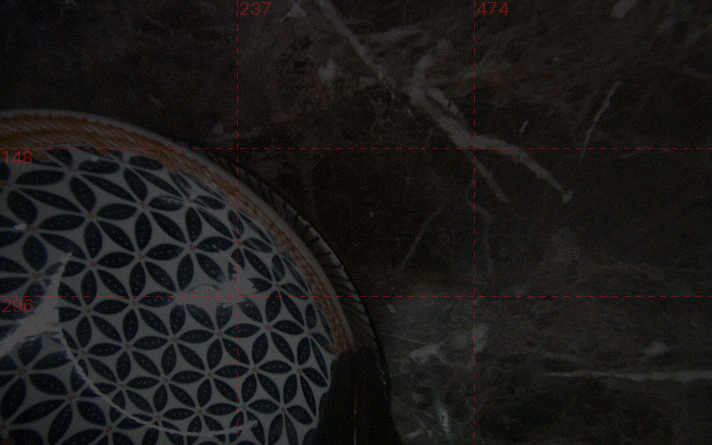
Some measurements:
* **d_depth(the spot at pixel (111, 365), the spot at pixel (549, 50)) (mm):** 46
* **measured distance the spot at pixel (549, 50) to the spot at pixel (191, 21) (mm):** 154
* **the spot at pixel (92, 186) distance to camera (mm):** 109
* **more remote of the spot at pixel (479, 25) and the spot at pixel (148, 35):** spot at pixel (148, 35)
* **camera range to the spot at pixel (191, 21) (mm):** 116
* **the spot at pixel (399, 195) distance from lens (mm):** 119
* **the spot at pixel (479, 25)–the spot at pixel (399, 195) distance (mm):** 70
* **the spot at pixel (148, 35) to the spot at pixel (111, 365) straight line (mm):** 167
